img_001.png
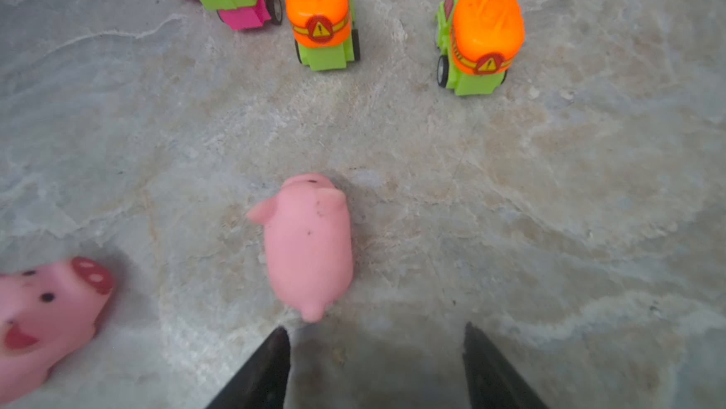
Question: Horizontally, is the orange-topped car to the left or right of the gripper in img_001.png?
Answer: right

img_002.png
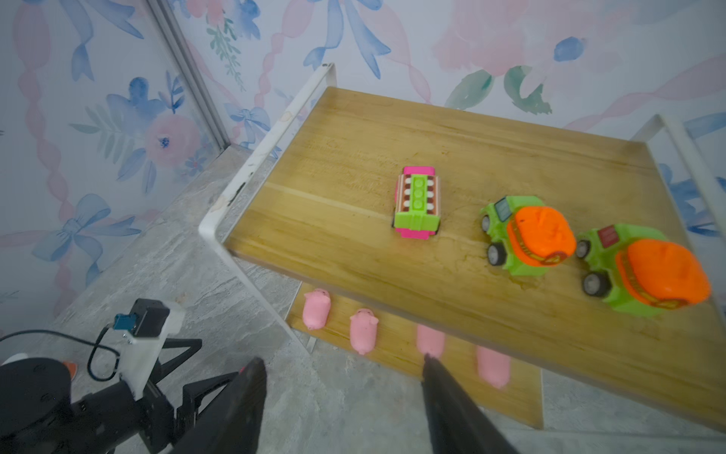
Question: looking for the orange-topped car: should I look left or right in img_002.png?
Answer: right

